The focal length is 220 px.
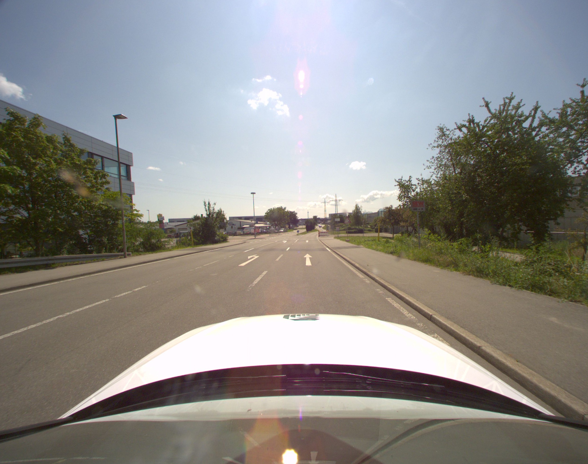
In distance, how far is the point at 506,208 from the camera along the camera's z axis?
27.9ft

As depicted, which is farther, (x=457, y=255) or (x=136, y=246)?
(x=136, y=246)

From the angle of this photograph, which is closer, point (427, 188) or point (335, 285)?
point (335, 285)

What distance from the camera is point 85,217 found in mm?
12855

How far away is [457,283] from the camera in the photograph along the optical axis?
214 inches

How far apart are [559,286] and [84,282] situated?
12.5 metres

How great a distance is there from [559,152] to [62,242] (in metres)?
23.7

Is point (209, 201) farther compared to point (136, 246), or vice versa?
point (209, 201)

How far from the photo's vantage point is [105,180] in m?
12.7

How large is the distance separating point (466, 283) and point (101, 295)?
9.15 m

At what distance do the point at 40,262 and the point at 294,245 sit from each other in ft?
57.7

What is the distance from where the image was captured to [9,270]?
8.45 metres

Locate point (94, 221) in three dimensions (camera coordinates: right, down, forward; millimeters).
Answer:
(-12092, -534, 13028)

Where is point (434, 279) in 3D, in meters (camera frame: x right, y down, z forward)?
(3.71, 1.30, 6.00)

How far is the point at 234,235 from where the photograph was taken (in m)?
64.6

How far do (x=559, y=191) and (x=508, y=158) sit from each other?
2767 millimetres

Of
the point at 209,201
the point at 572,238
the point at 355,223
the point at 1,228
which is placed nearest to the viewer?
the point at 1,228

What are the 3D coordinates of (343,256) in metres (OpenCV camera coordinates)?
(2.50, 1.41, 12.07)

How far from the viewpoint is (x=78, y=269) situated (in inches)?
364

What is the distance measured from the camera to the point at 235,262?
11.3 metres

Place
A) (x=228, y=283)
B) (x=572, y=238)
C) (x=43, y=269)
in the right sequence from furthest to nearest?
(x=572, y=238)
(x=43, y=269)
(x=228, y=283)

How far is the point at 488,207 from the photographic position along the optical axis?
27.6 ft

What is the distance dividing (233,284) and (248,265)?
146 inches
